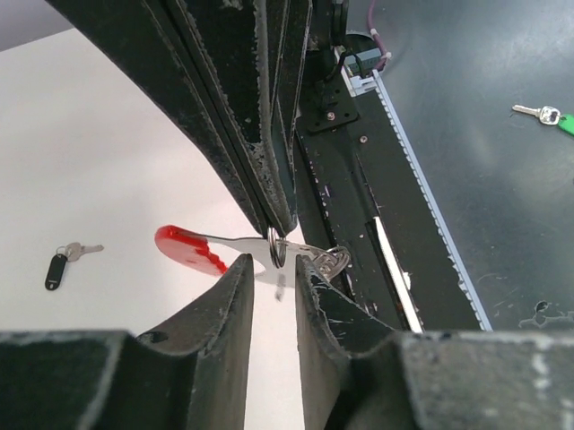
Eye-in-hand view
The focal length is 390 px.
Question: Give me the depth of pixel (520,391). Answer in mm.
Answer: 31 mm

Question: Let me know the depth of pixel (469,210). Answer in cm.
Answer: 45.5 cm

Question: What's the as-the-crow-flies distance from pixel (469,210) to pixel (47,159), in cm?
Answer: 58.2 cm

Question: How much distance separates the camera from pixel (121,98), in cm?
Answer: 58.0 cm

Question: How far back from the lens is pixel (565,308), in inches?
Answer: 16.0 in

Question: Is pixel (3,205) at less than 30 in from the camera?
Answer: yep

